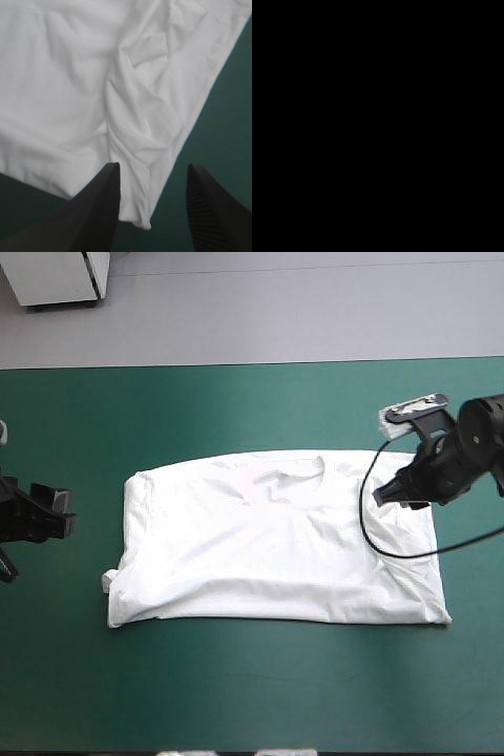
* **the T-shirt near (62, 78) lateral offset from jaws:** left: 102 millimeters
